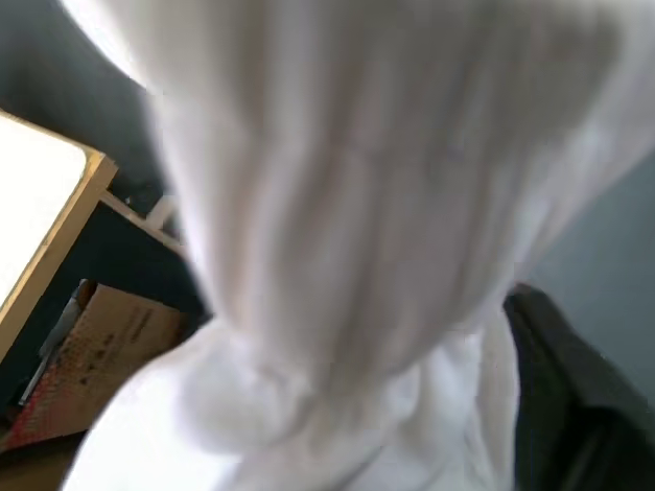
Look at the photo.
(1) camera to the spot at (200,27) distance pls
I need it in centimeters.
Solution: Around 8.4 centimeters.
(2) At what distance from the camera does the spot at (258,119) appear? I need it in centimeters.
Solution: Close to 8.1 centimeters.
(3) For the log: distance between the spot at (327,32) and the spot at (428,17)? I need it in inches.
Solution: Around 0.6 inches.
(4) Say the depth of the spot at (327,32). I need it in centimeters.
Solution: Estimated at 6.7 centimeters.
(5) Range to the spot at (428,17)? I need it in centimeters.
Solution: 6.3 centimeters.
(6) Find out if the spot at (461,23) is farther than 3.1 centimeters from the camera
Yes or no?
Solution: yes
